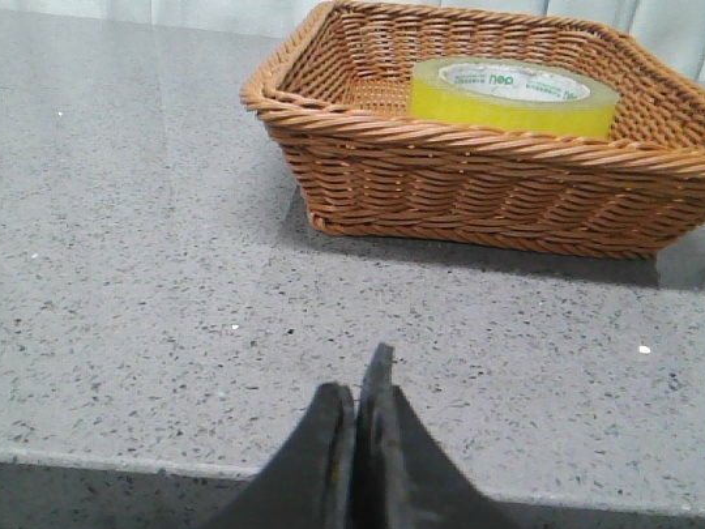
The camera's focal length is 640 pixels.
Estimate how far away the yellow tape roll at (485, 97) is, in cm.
32.5
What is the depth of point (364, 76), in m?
0.551
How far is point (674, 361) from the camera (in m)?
0.253
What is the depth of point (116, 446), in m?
0.190
